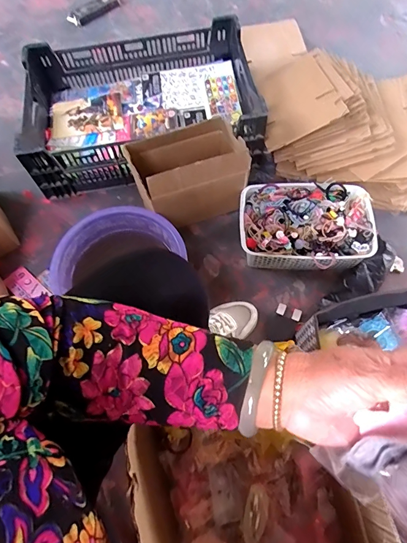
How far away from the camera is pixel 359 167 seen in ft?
2.95

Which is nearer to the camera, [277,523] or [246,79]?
[277,523]

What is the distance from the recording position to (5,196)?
1.02 meters

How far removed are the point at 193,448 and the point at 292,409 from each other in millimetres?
440

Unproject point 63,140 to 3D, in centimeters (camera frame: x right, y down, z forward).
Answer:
(-39.1, -36.7, 100.4)

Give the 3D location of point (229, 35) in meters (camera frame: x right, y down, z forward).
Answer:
(0.075, -0.680, 1.034)

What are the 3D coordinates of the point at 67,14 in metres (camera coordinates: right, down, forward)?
(-0.485, -0.914, 1.276)

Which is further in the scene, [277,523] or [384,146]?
[384,146]

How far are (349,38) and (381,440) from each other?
140.5 cm

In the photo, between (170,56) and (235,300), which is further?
(170,56)

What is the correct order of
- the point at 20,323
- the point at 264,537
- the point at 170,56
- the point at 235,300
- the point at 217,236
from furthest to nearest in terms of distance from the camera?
the point at 170,56 → the point at 217,236 → the point at 235,300 → the point at 264,537 → the point at 20,323

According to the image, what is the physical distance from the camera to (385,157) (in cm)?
88.5

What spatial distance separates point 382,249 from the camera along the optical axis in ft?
2.77

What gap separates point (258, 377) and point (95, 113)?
0.98 metres

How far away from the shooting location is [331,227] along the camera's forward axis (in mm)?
783

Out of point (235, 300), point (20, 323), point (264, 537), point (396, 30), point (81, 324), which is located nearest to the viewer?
point (20, 323)

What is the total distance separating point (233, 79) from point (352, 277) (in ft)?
2.12

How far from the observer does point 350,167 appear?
2.975ft

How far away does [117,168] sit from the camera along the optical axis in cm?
92.9

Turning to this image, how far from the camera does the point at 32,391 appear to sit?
262 millimetres

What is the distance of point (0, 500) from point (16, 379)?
0.07 m

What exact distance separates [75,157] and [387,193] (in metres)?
0.78

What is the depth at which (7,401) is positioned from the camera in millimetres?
240
